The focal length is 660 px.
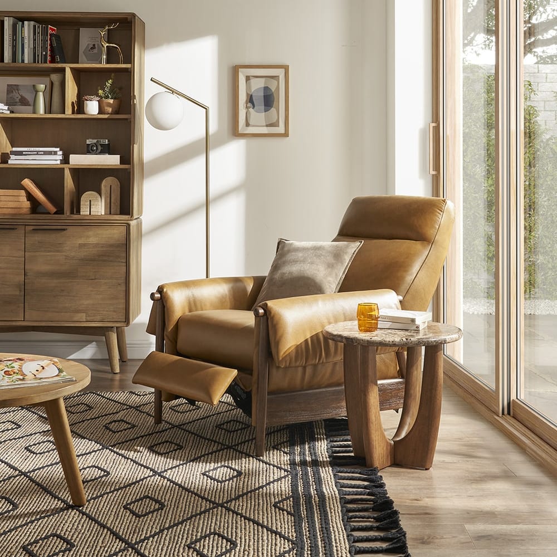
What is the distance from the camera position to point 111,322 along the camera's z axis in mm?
3695

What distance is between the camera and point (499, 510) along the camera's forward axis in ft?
6.31

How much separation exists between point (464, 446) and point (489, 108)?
1543 mm

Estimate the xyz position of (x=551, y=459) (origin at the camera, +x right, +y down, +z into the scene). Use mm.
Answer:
(934, 618, 2268)

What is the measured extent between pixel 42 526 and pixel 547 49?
2272 mm

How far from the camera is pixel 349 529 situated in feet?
5.88

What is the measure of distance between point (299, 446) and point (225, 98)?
2.46m

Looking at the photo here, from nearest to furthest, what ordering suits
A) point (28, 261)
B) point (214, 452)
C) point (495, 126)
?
point (214, 452) < point (495, 126) < point (28, 261)

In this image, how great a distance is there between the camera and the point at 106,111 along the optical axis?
3875mm

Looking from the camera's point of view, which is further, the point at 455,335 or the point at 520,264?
the point at 520,264

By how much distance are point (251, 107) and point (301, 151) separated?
16.2 inches

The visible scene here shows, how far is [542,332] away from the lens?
97.3 inches

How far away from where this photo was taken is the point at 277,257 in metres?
3.10

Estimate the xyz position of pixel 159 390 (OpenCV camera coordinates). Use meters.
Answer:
(-0.48, 0.45, 2.66)

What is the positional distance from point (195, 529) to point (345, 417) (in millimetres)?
1121

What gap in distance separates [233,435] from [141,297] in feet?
5.87

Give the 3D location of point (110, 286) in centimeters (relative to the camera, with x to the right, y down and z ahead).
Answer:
(-94, 4, 368)

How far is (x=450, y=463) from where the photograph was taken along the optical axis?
2.33 meters

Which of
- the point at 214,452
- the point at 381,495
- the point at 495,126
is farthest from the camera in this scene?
the point at 495,126

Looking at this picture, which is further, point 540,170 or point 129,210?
point 129,210

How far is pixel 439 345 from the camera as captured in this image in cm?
219

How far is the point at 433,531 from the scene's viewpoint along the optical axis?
1.79 m

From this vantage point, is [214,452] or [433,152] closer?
[214,452]
